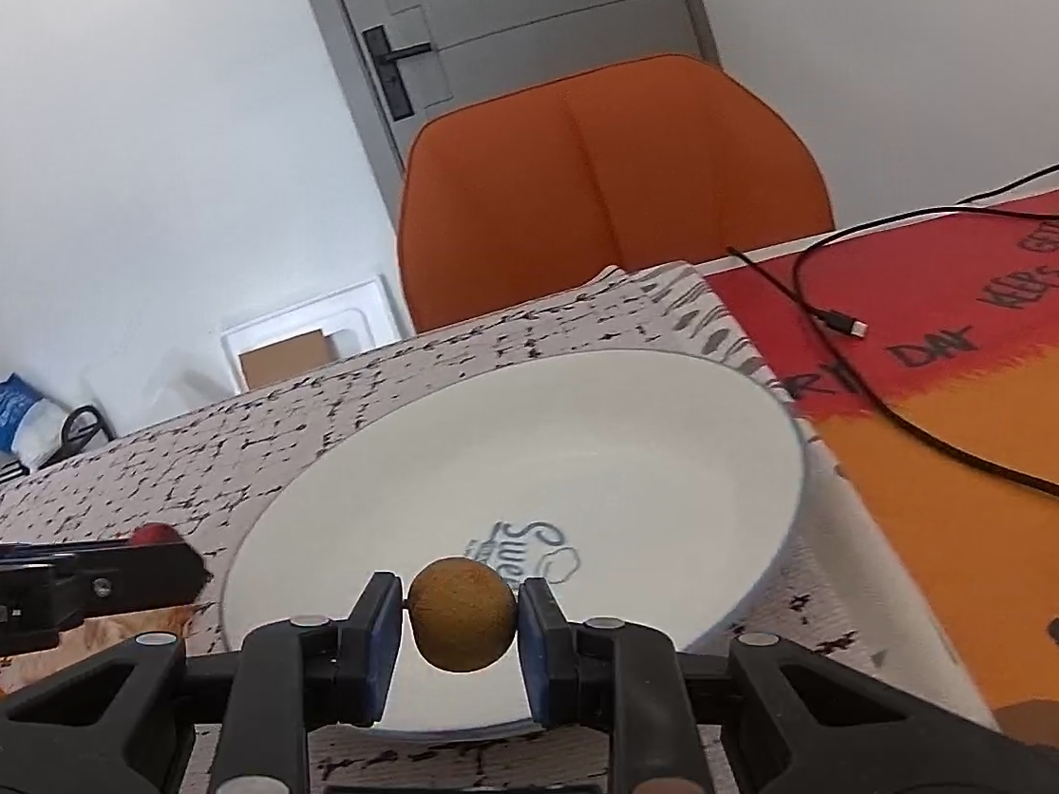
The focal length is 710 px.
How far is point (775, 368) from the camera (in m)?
0.332
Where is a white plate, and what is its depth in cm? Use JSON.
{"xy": [640, 482], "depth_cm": 26.4}
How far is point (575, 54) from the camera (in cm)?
148.9
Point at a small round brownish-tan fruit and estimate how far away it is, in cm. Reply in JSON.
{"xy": [461, 606], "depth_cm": 12.4}
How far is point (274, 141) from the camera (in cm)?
159.5
